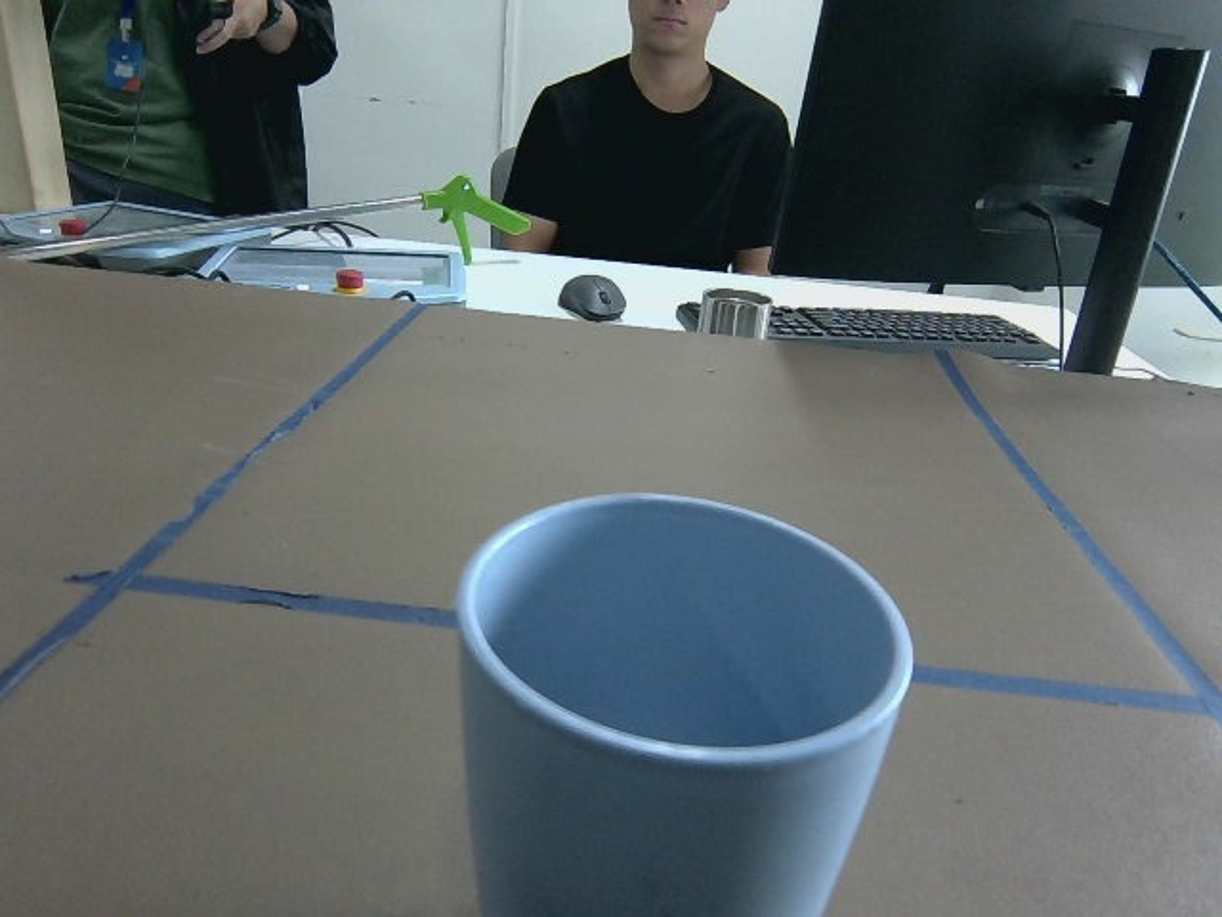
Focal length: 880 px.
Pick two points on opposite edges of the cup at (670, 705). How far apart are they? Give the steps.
Actual size ≈ 6.8 cm
Opposite edges: (463, 705), (900, 705)
Apparent size = 900 - 463 = 437 px
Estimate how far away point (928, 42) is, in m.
0.672
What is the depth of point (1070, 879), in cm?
23.8
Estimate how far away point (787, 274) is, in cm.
74.2
